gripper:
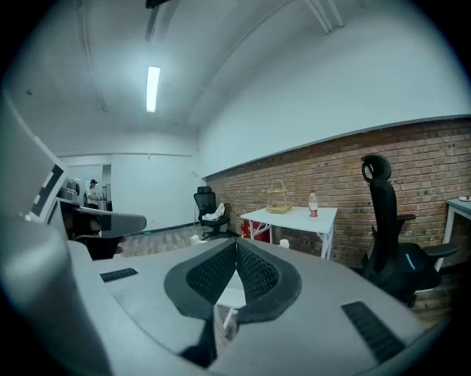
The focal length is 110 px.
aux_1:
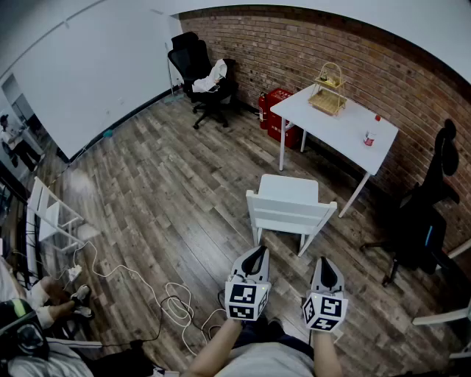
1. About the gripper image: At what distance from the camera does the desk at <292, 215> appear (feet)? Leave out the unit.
3
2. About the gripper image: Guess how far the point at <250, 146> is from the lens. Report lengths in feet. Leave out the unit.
5
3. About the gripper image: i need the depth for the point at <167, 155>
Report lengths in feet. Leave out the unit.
9
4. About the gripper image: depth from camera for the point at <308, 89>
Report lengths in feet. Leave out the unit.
3
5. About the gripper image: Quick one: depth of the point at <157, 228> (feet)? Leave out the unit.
8
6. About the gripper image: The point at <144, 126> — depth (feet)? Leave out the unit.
8
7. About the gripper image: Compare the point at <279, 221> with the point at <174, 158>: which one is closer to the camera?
point at <279, 221>
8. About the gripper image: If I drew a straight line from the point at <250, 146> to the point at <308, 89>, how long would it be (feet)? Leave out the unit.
3
